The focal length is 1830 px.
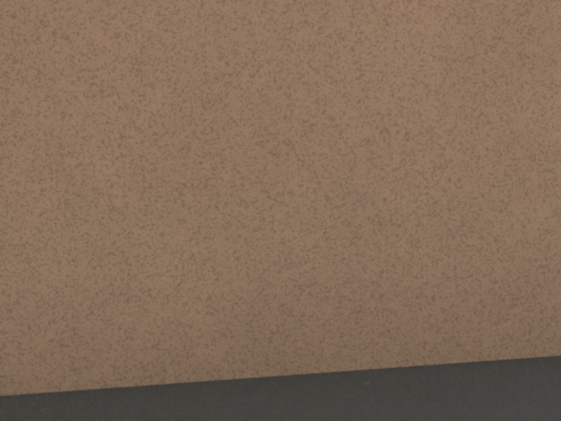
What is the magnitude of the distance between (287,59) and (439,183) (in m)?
0.078

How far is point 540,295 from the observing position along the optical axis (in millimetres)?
730

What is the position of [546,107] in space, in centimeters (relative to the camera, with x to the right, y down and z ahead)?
(10.3, -4.0, 70.8)

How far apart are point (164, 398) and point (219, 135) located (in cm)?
10.3

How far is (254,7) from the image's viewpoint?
0.680 metres

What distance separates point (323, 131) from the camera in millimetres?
697

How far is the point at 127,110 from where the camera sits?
0.683 m

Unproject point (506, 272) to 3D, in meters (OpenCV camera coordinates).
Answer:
(0.090, 0.025, 0.725)

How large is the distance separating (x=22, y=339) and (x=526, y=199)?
0.667ft

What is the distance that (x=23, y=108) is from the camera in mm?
676

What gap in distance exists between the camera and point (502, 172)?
0.713m

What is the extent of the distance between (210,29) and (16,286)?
0.122 meters

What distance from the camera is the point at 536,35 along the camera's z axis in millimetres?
700

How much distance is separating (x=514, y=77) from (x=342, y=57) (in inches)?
2.68

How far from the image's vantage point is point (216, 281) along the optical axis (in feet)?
2.320

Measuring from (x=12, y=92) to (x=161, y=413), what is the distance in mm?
132

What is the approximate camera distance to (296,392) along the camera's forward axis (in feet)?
2.315

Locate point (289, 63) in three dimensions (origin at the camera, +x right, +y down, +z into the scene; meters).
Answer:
(0.003, -0.055, 0.688)
